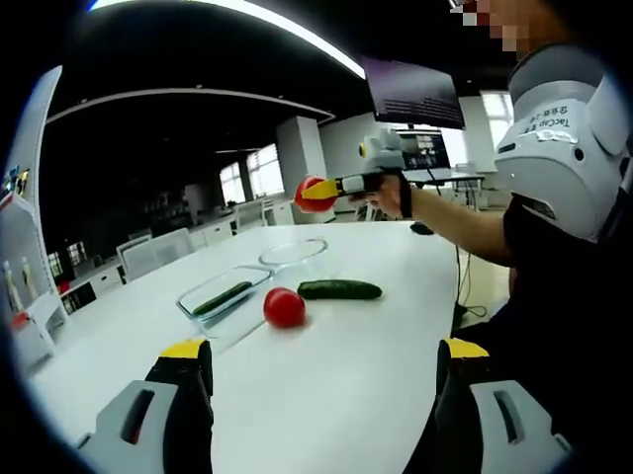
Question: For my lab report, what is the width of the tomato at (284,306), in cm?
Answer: 6.3 cm.

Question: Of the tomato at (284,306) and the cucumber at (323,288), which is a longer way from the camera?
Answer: The cucumber.

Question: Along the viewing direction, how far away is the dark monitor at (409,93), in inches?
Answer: 28.2 in.

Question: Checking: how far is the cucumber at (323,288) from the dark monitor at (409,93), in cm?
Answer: 92.3 cm.

